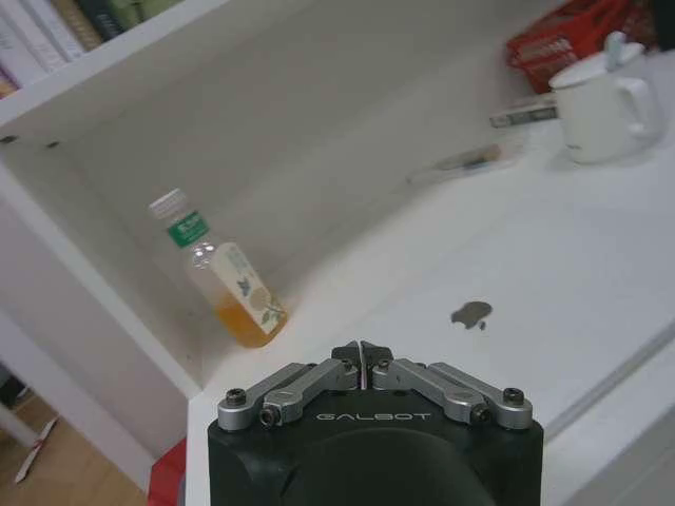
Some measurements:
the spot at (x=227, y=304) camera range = 46.3 cm
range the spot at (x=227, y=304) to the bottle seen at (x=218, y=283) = 2.8 cm
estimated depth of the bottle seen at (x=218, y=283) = 44.9 cm
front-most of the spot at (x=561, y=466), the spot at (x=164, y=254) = The spot at (x=561, y=466)
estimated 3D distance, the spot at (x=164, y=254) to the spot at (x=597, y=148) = 60.1 cm
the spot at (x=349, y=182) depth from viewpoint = 70.1 cm
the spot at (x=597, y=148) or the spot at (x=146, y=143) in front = The spot at (x=597, y=148)
